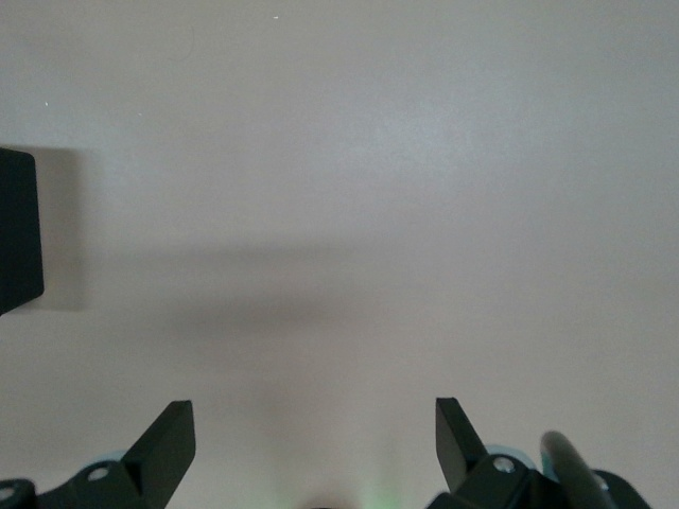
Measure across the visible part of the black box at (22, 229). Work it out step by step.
Physical span ~ 21.5 cm
Endpoints: (22, 153), (22, 303)
Span in pixels = 303 - 153 = 150 px
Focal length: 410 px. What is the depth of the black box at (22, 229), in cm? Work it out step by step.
Distance = focal length * physical span / span in pixels = 410 * 21.5 / 150 = 58.8 cm
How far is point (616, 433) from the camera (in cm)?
66.0
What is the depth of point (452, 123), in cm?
58.7
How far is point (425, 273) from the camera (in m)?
0.625
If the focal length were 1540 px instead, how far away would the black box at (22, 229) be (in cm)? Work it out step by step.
Distance = focal length * physical span / span in pixels = 1540 * 21.5 / 150 = 220.7 cm
